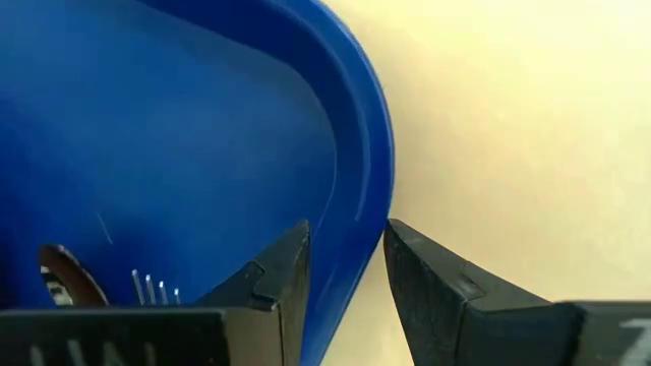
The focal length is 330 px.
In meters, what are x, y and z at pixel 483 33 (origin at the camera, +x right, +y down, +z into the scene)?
(0.058, -0.054, 0.119)

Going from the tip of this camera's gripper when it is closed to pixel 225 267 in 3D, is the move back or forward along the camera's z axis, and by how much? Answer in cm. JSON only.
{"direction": "forward", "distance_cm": 3.3}

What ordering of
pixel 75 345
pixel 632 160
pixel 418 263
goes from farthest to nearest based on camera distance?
pixel 632 160 > pixel 418 263 > pixel 75 345

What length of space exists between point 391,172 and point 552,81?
67 millimetres

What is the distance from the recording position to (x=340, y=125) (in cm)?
12.4

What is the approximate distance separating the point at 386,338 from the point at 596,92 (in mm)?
123

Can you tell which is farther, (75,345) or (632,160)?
(632,160)

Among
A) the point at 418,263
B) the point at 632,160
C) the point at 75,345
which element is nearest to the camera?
the point at 75,345

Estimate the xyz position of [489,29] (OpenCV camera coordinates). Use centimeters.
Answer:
(6.0, -5.5, 11.8)

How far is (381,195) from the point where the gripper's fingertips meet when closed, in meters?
0.018

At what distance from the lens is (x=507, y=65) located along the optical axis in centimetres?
11.9

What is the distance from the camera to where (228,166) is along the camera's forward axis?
0.137 meters

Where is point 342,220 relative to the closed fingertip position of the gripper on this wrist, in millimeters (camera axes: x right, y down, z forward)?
(-4, -4, 13)

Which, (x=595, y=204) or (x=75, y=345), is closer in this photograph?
(x=75, y=345)

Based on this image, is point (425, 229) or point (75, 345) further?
point (425, 229)

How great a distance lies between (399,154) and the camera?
13.0 cm

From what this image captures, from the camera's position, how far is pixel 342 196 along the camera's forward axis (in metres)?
0.125

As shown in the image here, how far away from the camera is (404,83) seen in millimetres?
126

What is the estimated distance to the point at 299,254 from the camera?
7.9 cm

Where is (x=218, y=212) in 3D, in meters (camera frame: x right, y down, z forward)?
(-0.045, 0.013, 0.140)

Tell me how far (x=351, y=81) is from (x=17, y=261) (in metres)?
0.177

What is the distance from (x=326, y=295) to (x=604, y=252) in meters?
0.105

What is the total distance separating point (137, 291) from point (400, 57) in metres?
0.152

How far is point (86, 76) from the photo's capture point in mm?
142

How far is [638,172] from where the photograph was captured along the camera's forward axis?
0.116m

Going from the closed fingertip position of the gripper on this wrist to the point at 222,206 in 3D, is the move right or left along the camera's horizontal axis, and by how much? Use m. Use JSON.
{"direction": "left", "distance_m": 0.054}

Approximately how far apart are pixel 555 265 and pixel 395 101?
88 millimetres
